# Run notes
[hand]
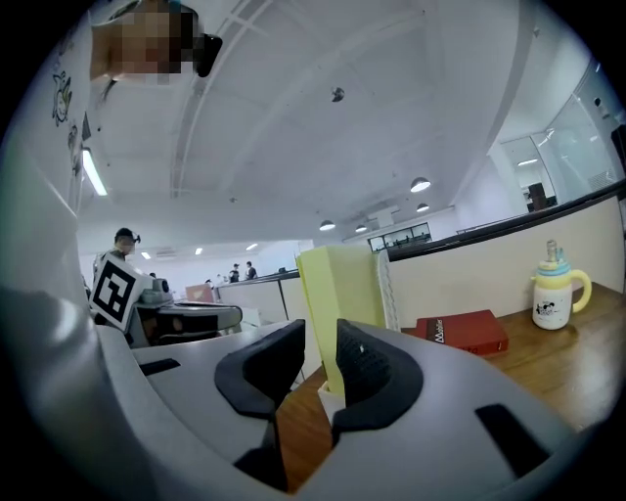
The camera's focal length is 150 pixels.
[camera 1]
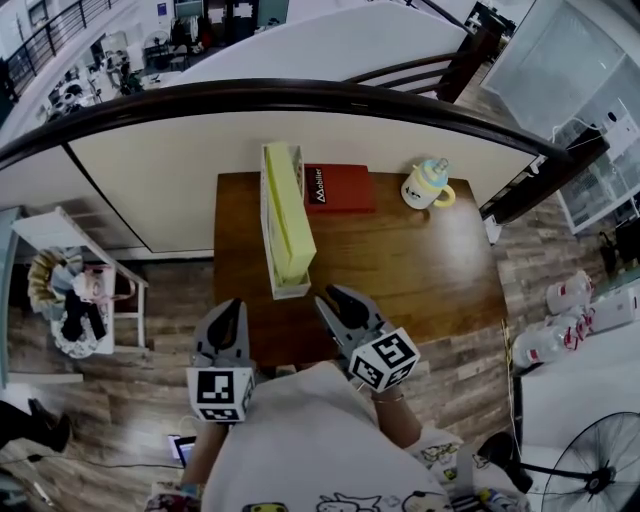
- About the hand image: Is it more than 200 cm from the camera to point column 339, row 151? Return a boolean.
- true
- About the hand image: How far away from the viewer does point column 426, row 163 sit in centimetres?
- 346 cm
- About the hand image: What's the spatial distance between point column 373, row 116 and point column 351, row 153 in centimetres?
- 102 cm
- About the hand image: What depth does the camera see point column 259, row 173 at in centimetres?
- 314 cm
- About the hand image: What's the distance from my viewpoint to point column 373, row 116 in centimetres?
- 218 cm
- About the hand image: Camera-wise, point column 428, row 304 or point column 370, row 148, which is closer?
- point column 428, row 304
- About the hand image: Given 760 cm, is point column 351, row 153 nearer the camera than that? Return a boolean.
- true
